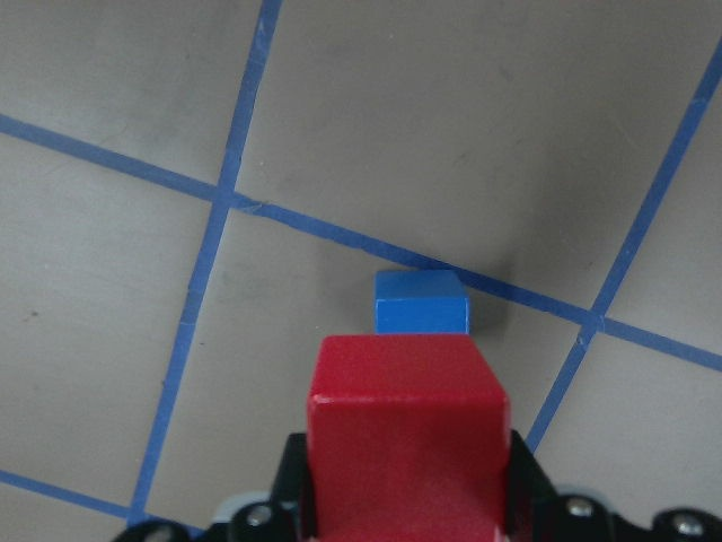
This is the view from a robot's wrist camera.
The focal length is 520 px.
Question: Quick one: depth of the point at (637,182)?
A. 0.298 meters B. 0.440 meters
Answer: A

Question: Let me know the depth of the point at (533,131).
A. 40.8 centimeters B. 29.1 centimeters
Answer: B

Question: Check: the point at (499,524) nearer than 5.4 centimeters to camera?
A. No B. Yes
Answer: A

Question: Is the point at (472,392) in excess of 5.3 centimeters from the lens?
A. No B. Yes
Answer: B

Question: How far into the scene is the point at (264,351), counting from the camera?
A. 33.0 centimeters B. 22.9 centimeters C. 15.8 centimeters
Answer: A

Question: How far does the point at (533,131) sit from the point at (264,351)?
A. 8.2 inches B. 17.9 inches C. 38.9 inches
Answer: A

